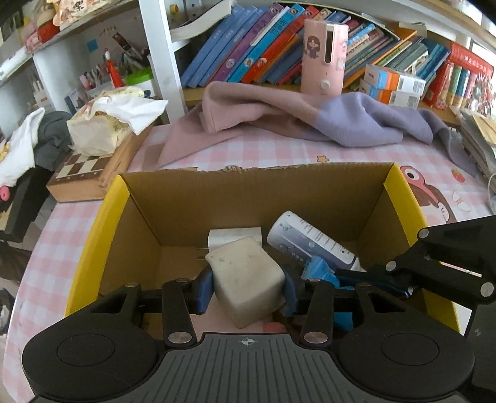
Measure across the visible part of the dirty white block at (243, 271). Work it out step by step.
True span ≈ 5.3 cm
Edges: (229, 243), (265, 316)
Span in pixels = √((265 − 229)² + (316 − 243)²) = 81 px
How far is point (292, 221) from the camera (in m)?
0.178
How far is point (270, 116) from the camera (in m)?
0.376
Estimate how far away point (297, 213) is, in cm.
20.3
